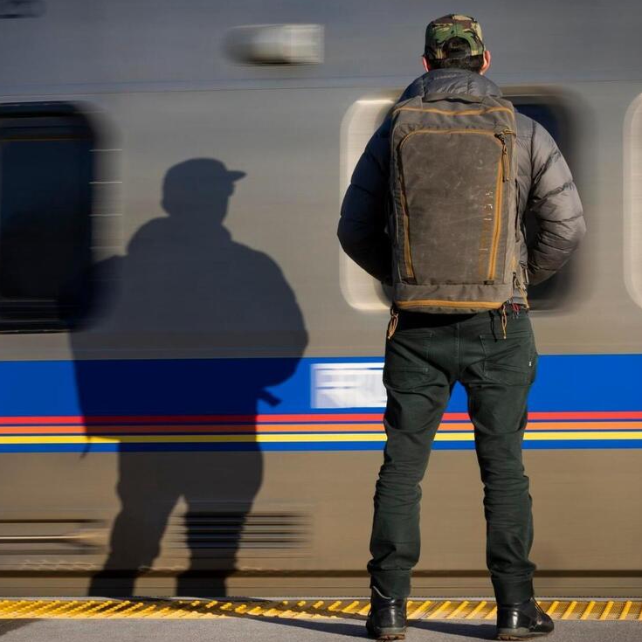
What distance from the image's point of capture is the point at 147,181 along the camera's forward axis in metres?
9.44

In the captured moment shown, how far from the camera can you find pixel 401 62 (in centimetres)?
930

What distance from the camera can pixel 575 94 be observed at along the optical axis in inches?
359

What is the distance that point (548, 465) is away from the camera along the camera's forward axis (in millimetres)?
9028

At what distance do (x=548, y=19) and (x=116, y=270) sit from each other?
1.84 metres

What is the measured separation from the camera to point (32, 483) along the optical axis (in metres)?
9.45

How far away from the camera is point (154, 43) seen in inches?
373

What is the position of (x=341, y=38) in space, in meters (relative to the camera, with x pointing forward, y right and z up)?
(9.33, 0.07, 1.04)

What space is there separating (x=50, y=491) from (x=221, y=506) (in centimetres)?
66

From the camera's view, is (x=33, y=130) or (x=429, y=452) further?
(x=33, y=130)

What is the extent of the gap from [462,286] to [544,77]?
2408 millimetres

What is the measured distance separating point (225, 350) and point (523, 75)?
1.47 metres

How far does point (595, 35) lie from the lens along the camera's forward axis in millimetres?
9135

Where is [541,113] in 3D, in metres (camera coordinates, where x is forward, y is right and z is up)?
(9.16, 0.80, 0.75)

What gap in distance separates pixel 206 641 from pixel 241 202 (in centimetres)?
233

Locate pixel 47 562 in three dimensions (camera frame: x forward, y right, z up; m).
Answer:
(9.41, -1.01, -0.90)

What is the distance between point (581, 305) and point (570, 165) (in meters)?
0.50

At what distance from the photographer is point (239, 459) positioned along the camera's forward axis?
365 inches

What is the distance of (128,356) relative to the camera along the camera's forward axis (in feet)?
30.7

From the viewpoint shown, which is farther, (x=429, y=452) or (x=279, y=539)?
(x=279, y=539)
